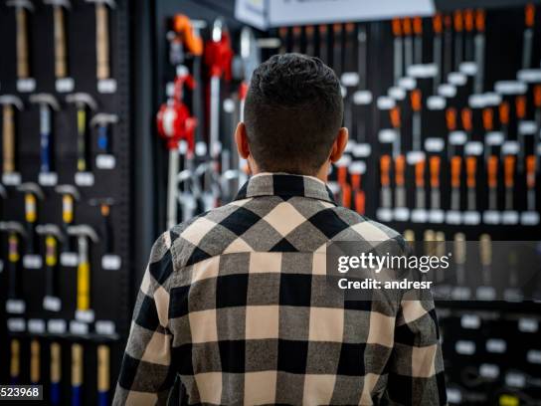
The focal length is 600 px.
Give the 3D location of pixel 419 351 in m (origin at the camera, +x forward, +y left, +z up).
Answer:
(1.28, -0.32, -0.32)

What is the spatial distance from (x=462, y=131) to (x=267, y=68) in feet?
11.0

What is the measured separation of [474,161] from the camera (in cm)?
427

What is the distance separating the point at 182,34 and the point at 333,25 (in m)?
1.57

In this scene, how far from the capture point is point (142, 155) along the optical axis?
3282 millimetres

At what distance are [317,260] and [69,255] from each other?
8.21ft

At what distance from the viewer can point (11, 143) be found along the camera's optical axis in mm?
3491

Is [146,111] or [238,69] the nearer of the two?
[146,111]

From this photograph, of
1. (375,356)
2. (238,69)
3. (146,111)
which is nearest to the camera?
(375,356)

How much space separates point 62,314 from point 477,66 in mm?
3219

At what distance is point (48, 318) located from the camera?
344 cm

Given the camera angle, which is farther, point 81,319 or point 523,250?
point 523,250

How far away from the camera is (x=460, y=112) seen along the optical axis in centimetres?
431

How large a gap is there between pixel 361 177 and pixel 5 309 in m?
2.59

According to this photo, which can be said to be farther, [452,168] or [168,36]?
[452,168]

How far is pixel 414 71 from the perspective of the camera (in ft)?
14.4

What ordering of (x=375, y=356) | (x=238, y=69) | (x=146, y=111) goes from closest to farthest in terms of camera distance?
(x=375, y=356), (x=146, y=111), (x=238, y=69)

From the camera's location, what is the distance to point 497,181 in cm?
423

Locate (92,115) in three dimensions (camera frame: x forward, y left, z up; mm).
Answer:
(3347, 989, 485)

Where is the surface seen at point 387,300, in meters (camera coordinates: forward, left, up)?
(1.24, -0.24, -0.20)

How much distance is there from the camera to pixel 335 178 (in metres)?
4.60

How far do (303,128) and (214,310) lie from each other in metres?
0.42

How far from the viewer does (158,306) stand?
127cm
